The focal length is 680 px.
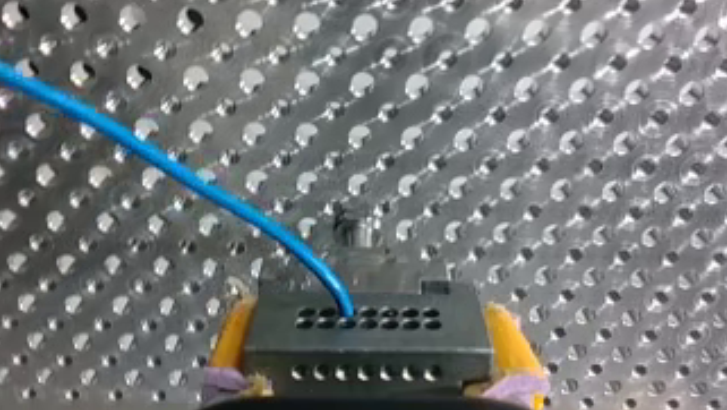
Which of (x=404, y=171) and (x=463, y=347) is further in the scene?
(x=404, y=171)

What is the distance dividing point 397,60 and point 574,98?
2.58 inches

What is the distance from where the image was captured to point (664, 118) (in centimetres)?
25.2

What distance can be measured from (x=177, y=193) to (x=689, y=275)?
21.1 cm

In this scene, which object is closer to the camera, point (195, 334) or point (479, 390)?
point (479, 390)

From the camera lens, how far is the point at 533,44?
0.785 feet

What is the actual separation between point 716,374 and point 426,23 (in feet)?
0.676

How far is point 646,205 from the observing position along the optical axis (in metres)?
0.268

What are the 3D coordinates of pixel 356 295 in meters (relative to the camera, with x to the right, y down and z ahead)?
(-0.001, 0.019, 0.144)

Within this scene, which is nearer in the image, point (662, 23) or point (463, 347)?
point (463, 347)

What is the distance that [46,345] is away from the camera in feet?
0.978

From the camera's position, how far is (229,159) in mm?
259

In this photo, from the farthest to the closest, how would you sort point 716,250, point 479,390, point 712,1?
point 716,250 > point 712,1 > point 479,390

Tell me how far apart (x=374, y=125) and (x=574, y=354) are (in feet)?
0.461

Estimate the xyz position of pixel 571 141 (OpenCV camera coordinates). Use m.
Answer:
(0.078, -0.024, 0.256)

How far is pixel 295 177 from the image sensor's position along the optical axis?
0.861ft

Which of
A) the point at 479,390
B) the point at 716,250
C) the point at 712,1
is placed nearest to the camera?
the point at 479,390

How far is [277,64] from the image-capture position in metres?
0.242

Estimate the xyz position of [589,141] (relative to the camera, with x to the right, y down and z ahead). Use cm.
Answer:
(8.4, -2.4, 25.5)

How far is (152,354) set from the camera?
11.84 inches

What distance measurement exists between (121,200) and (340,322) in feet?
0.523

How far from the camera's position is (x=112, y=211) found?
0.269 meters

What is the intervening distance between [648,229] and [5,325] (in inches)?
10.74
